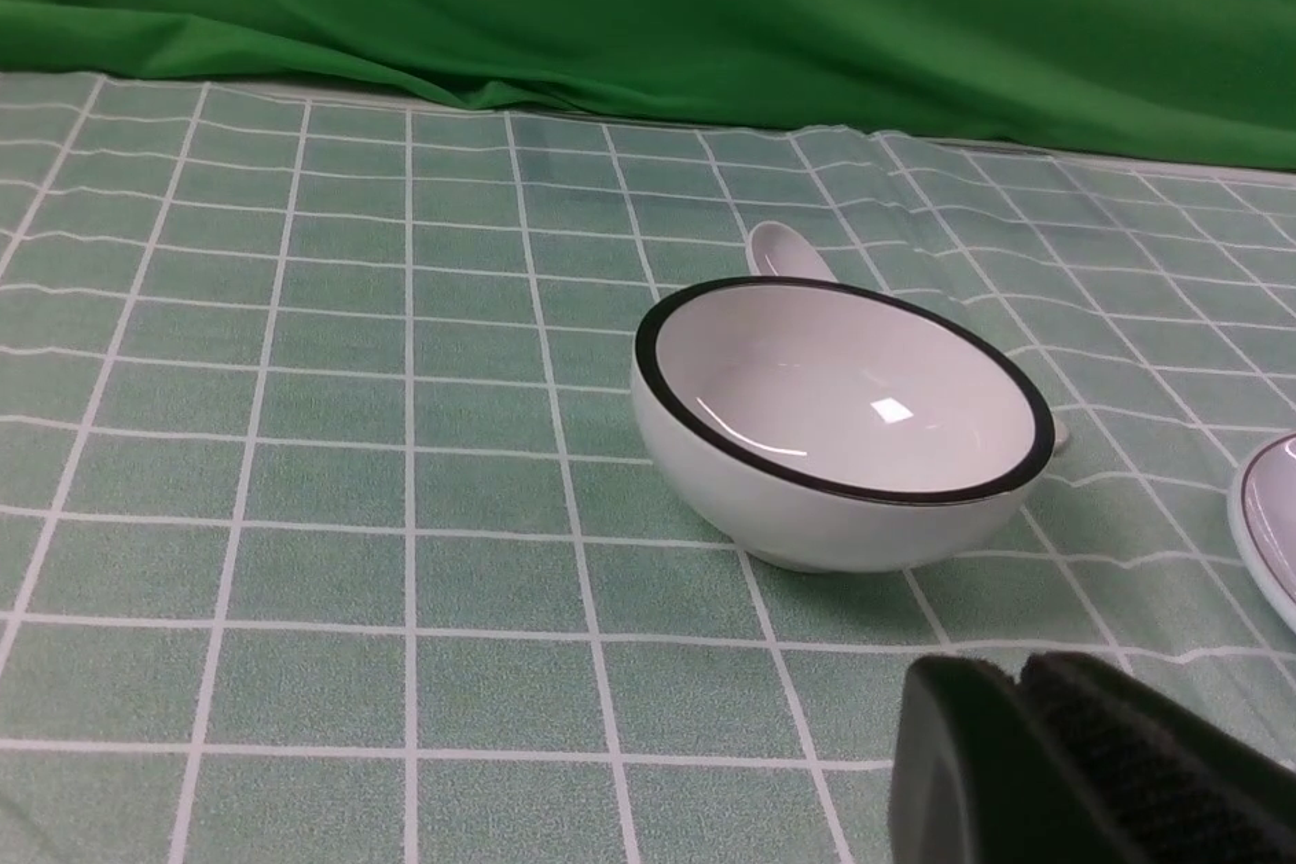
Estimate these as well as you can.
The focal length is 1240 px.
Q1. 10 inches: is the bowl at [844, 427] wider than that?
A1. no

